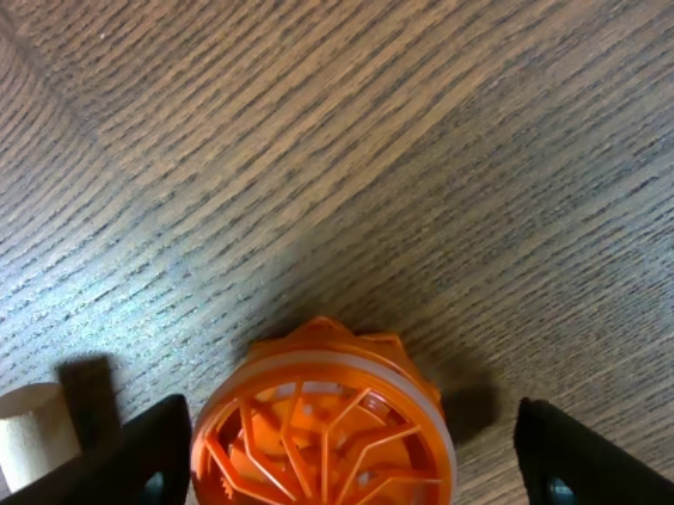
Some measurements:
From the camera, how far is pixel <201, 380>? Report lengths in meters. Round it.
About 0.11 meters
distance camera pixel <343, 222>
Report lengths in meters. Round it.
About 0.10 meters
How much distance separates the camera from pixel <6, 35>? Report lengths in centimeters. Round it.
About 10 centimeters
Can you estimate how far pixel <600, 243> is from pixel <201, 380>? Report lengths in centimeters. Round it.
About 10 centimeters
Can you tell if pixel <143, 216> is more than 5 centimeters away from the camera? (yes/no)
Yes
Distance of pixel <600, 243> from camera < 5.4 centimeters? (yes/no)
No
